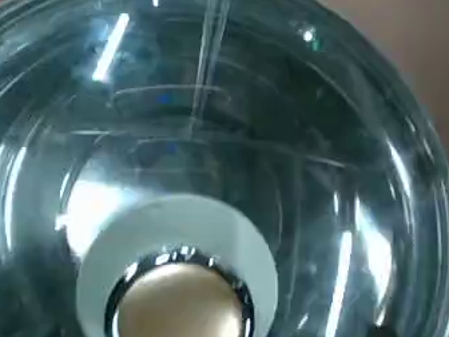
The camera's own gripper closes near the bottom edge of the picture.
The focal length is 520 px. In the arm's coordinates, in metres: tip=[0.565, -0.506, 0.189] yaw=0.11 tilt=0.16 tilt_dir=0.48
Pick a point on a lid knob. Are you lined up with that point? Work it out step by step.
Lid knob: pixel (179, 316)
Where the gripper would land: (216, 331)
Offset right in the image ≈ -0.010 m
Offset up in the image ≈ 0.005 m
Image right, in the arm's axes = (cos(yaw), sin(yaw)) = (cos(0.11), sin(0.11)) = (0.994, 0.110)
Image up, in the arm's axes = (-sin(yaw), cos(yaw)) = (-0.110, 0.994)
Move = offset right * image right + offset up * image up = -0.010 * (0.994, 0.110) + 0.005 * (-0.110, 0.994) = (-0.010, 0.004) m
Goal = tip + move = (0.565, -0.506) + (-0.010, 0.004) = (0.555, -0.502) m
Distance to move = sqrt((-0.010)^2 + 0.004^2) = 0.011 m
Lined up (within 0.02 m)? 0.011 < 0.02, so yes
